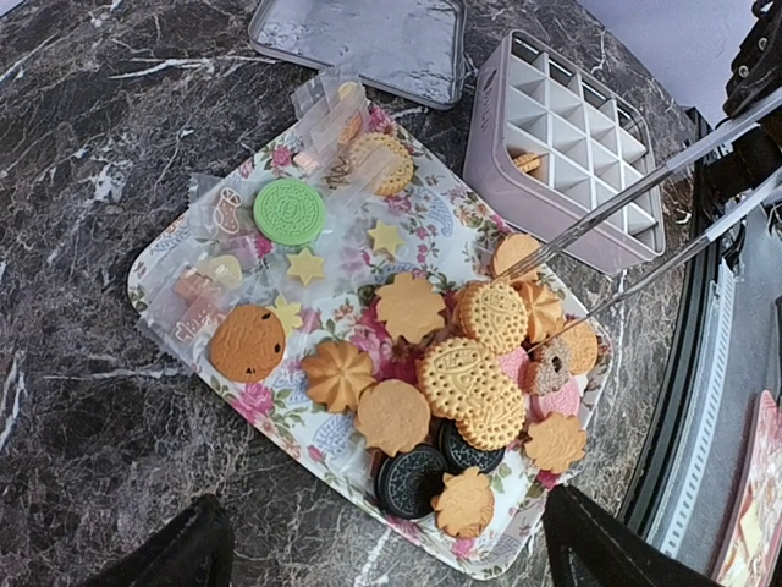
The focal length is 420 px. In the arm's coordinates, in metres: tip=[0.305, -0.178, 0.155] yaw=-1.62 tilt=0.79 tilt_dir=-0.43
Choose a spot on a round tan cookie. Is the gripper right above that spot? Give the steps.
Round tan cookie: pixel (392, 416)
Spot straight below the gripper: (304, 468)
Error right in the image ≈ 0.047 m
Error up in the image ≈ 0.028 m
Image right, in the arm's axes = (cos(yaw), sin(yaw)) = (cos(-1.62), sin(-1.62)) = (-0.049, -0.999)
Image up, in the arm's axes = (-sin(yaw), cos(yaw)) = (0.999, -0.049)
Move = error right × image right + error up × image up = 0.047 × (-0.049, -0.999) + 0.028 × (0.999, -0.049) = (0.026, -0.048) m
Target = tip + move = (0.305, -0.178) + (0.026, -0.048) = (0.331, -0.226) m
Length of the move = √(0.026² + (-0.048)²) = 0.055 m
Lined up (within 0.02 m)? 0.055 ≥ 0.02, so no
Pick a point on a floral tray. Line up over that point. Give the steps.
Floral tray: pixel (449, 229)
Spot straight below the gripper: (304, 468)
Error right in the image ≈ 0.098 m
Error up in the image ≈ 0.156 m
Image right, in the arm's axes = (cos(yaw), sin(yaw)) = (cos(-1.62), sin(-1.62)) = (-0.049, -0.999)
Image up, in the arm's axes = (-sin(yaw), cos(yaw)) = (0.999, -0.049)
Move = error right × image right + error up × image up = 0.098 × (-0.049, -0.999) + 0.156 × (0.999, -0.049) = (0.151, -0.106) m
Target = tip + move = (0.305, -0.178) + (0.151, -0.106) = (0.456, -0.284) m
Length of the move = √(0.151² + (-0.106)²) = 0.184 m
Lined up already (within 0.02 m)? 0.184 ≥ 0.02, so no
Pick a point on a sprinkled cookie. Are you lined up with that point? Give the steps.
Sprinkled cookie: pixel (248, 343)
Spot straight below the gripper: (304, 468)
Error right in the image ≈ -0.031 m
Error up in the image ≈ 0.066 m
Image right, in the arm's axes = (cos(yaw), sin(yaw)) = (cos(-1.62), sin(-1.62)) = (-0.049, -0.999)
Image up, in the arm's axes = (-sin(yaw), cos(yaw)) = (0.999, -0.049)
Move = error right × image right + error up × image up = -0.031 × (-0.049, -0.999) + 0.066 × (0.999, -0.049) = (0.067, 0.028) m
Target = tip + move = (0.305, -0.178) + (0.067, 0.028) = (0.372, -0.150) m
Length of the move = √(0.067² + 0.028²) = 0.073 m
Lined up (within 0.02 m)? 0.073 ≥ 0.02, so no
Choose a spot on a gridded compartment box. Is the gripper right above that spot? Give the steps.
Gridded compartment box: pixel (539, 104)
Spot straight below the gripper: (304, 468)
Error right in the image ≈ 0.167 m
Error up in the image ≈ 0.261 m
Image right, in the arm's axes = (cos(yaw), sin(yaw)) = (cos(-1.62), sin(-1.62)) = (-0.049, -0.999)
Image up, in the arm's axes = (-sin(yaw), cos(yaw)) = (0.999, -0.049)
Move = error right × image right + error up × image up = 0.167 × (-0.049, -0.999) + 0.261 × (0.999, -0.049) = (0.253, -0.180) m
Target = tip + move = (0.305, -0.178) + (0.253, -0.180) = (0.558, -0.358) m
Length of the move = √(0.253² + (-0.180)²) = 0.310 m
Lined up (within 0.02 m)? 0.310 ≥ 0.02, so no
